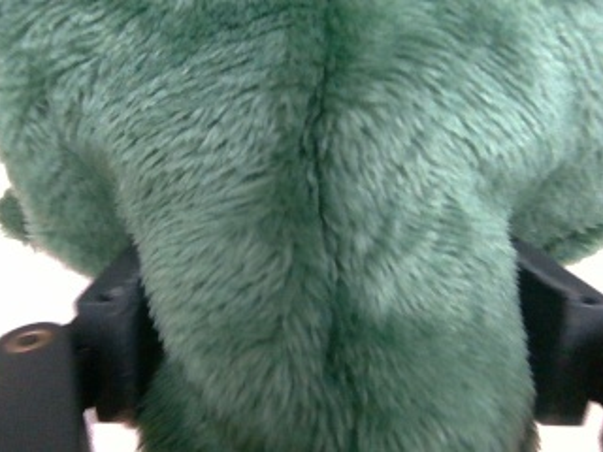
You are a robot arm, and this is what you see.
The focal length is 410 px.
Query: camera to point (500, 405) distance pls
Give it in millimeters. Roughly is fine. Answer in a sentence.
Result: The z-distance from the camera to point (500, 405) is 67 millimetres.
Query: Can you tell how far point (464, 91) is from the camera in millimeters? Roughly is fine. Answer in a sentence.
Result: Measured from the camera, point (464, 91) is 65 millimetres away.
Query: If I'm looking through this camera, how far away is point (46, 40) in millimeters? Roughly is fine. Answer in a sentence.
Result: From the look of it, point (46, 40) is 64 millimetres from the camera.
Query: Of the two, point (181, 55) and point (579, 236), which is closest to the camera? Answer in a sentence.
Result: Between point (181, 55) and point (579, 236), the lens is nearest to point (181, 55).
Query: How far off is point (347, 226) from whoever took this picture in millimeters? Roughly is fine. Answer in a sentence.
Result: Measured from the camera, point (347, 226) is 63 millimetres away.
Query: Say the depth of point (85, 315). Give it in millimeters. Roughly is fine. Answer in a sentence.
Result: The z-distance from the camera to point (85, 315) is 64 millimetres.
